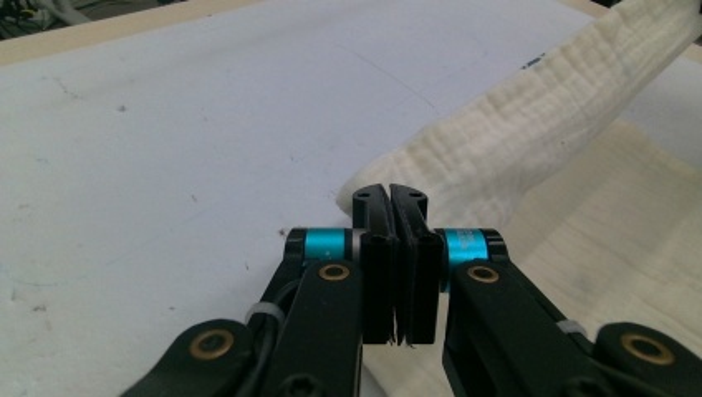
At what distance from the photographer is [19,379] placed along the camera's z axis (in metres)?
0.14

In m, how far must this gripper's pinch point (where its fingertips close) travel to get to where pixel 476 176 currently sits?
0.08

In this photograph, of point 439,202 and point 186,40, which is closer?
point 439,202

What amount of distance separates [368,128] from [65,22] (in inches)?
60.31

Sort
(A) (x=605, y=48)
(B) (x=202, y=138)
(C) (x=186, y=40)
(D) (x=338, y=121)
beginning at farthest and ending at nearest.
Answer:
1. (C) (x=186, y=40)
2. (D) (x=338, y=121)
3. (B) (x=202, y=138)
4. (A) (x=605, y=48)

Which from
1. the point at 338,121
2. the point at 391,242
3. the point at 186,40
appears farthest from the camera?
the point at 186,40

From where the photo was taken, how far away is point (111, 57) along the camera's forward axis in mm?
289

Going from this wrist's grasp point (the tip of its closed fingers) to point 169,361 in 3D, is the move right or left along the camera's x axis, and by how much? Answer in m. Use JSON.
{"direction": "left", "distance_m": 0.036}

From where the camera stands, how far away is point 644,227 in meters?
0.24

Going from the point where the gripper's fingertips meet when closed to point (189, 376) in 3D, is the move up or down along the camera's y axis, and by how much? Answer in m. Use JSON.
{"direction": "down", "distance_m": 0.017}

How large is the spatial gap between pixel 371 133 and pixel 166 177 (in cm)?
14.0

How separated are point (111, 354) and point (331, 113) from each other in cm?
20.0

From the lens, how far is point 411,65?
1.097 feet

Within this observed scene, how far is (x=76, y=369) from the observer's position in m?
0.15

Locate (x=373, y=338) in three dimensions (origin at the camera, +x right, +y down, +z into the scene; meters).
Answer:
(0.005, 0.033, 0.085)

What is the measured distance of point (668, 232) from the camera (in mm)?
237

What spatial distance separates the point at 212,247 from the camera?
0.628 feet

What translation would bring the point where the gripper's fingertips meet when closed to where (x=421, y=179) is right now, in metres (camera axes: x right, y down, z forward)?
(0.022, -0.016, 0.051)

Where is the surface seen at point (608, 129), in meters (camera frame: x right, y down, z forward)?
(0.221, -0.059, 0.306)

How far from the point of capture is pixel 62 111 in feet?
0.80

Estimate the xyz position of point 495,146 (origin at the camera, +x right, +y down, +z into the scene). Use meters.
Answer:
(0.069, -0.025, 0.172)

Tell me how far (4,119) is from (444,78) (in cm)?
32.9

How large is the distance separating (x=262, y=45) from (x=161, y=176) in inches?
6.70

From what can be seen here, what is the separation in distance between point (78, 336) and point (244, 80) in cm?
20.7

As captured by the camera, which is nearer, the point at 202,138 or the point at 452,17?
the point at 202,138

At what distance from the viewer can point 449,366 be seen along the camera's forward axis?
0.08m

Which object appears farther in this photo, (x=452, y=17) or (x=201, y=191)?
(x=452, y=17)
